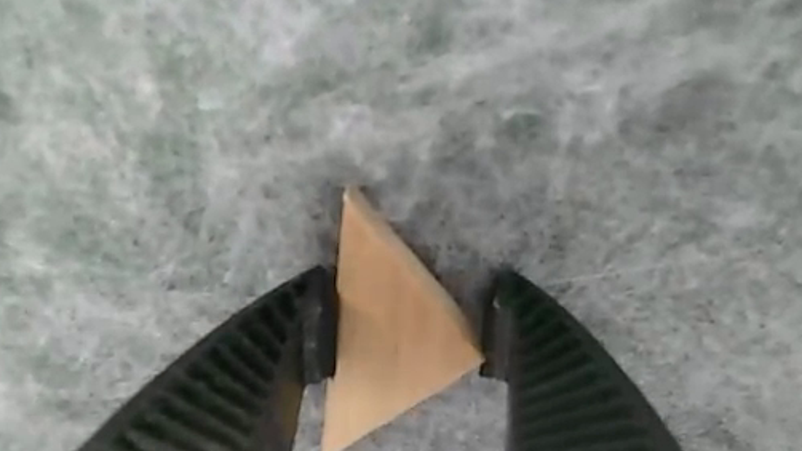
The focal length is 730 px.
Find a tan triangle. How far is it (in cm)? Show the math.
Location: (385, 347)
Edges: (338, 322), (473, 334)
Apparent size = sqrt((473 - 338)**2 + (334 - 322)**2) = 136 px
Actual size ~ 2.1 cm
Distance = focal length * actual size / apparent size = 730 * 2.1 / 136 = 11.3 cm
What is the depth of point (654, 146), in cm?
11.0
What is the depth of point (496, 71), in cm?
10.6
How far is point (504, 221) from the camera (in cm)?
11.5
